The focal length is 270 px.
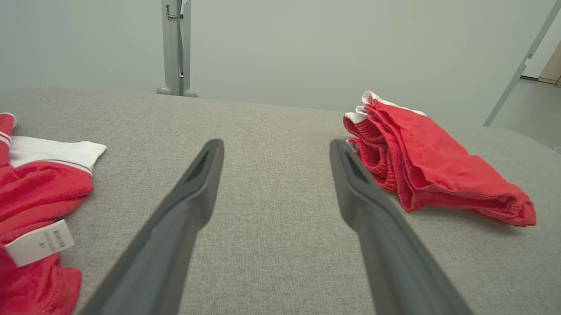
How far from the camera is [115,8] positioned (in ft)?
1.790

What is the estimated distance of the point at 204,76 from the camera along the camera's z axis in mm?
678

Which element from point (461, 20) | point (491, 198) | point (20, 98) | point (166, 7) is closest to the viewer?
point (491, 198)

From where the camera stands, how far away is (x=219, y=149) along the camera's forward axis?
9.5cm

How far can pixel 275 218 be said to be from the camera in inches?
9.24

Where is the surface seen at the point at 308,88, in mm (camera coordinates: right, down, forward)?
(77, -192, 722)

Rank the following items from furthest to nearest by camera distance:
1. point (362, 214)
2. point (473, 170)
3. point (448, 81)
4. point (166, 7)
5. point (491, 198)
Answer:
1. point (448, 81)
2. point (166, 7)
3. point (473, 170)
4. point (491, 198)
5. point (362, 214)

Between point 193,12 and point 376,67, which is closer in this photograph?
point 193,12

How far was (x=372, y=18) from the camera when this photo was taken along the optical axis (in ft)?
2.054

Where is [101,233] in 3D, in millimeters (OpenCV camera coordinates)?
(-134, 57, 195)

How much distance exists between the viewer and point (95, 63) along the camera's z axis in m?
0.612

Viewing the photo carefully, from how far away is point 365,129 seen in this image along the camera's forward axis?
0.320 m

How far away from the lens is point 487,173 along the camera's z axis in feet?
0.923

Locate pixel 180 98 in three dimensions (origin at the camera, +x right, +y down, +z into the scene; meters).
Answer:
(-0.161, -0.095, 0.415)

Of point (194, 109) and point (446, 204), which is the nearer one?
point (446, 204)

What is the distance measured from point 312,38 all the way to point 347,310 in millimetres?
607

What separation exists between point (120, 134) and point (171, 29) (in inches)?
16.49

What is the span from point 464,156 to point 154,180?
0.327 metres

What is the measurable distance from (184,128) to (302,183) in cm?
16.2

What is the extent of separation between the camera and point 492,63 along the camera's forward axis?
0.716 metres

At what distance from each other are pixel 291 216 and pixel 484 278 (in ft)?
0.555

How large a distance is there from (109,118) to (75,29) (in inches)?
17.28
